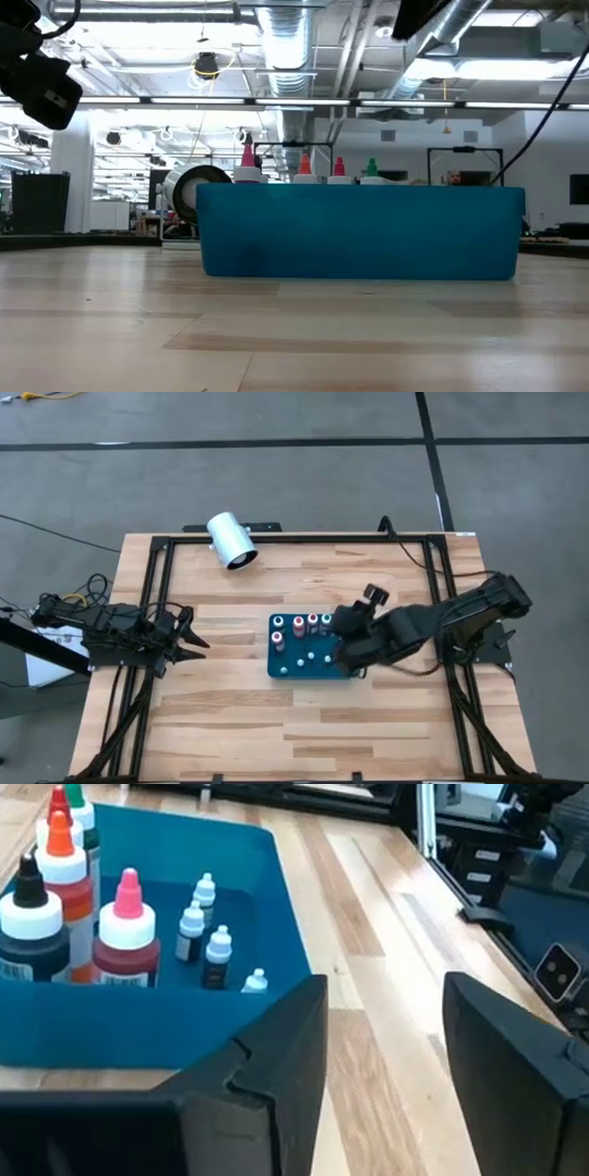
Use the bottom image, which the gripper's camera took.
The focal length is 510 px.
The alignment correction needed for the teal bin at <154, 1022> in the tool frame is 12 cm to the left and 10 cm down.
The distance from the fingertips to the larger bottles at <38, 930> is 22 cm.
Looking down the gripper's axis, the fingertips are behind the teal bin at <154, 1022> by 15 cm.
